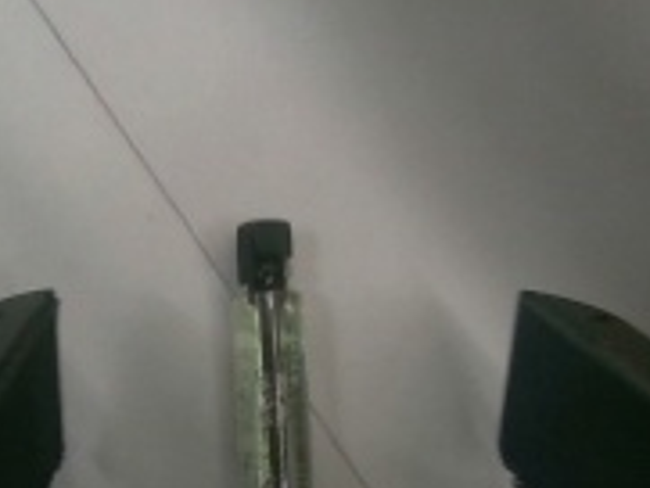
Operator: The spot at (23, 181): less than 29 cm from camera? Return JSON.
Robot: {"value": true}
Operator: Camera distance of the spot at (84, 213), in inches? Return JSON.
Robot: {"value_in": 4.7}
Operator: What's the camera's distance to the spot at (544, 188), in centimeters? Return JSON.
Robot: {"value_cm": 12.9}
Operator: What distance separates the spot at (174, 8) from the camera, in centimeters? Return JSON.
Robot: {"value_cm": 12.9}
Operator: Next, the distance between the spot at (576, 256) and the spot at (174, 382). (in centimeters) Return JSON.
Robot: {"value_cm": 6.5}
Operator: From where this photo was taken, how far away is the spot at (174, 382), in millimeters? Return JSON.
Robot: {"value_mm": 115}
